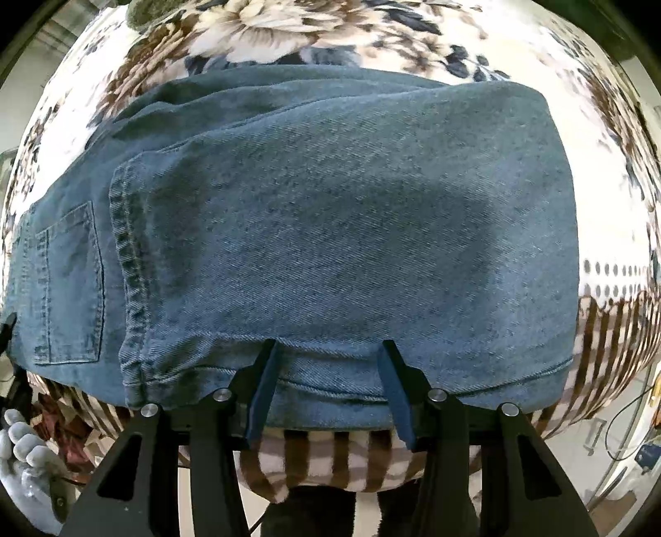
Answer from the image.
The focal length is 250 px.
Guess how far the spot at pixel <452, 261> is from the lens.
about 0.118 metres

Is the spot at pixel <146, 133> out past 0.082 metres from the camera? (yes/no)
yes

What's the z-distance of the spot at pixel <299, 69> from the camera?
about 0.124 metres

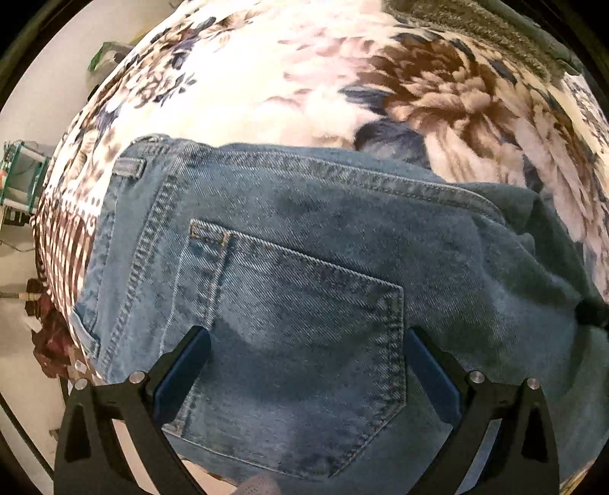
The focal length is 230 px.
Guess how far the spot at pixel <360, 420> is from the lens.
about 0.096 metres

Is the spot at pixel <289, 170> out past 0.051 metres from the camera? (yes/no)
yes

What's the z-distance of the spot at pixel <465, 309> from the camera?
about 0.093 metres

